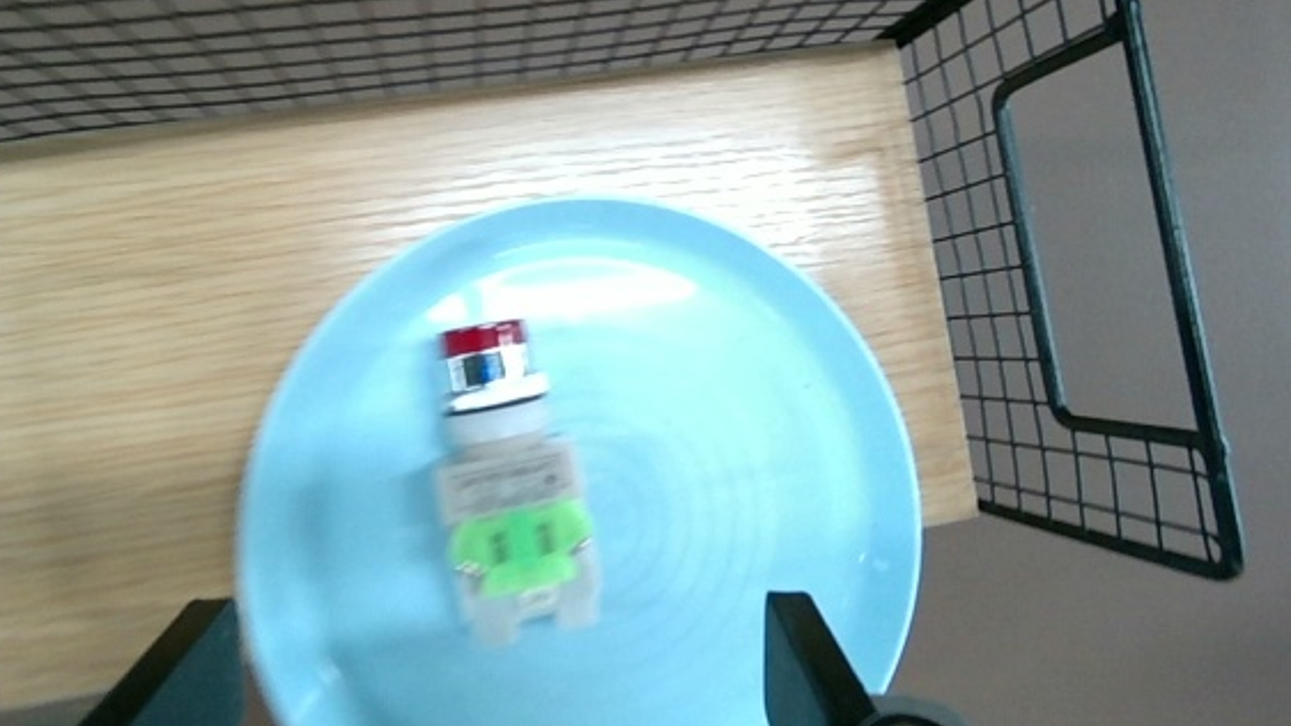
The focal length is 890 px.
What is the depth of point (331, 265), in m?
0.260
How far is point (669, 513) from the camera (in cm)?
26.6
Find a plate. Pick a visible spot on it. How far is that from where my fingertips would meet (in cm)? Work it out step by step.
Where the fingertips would meet: at (507, 615), depth ≈ 16.4 cm
Plate: at (727, 407), depth ≈ 26.9 cm
Ahead = object depth − fingertip depth = 26.9 − 16.4 = 10.5 cm
Right of the fingertips ≈ 6.0 cm
Down from the fingertips ≈ -2.3 cm
Distance = √(ahead² + right² + down²) = √(10.5² + 6.0² + (-2.3)²) = 12.3 cm
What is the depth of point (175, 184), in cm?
25.5
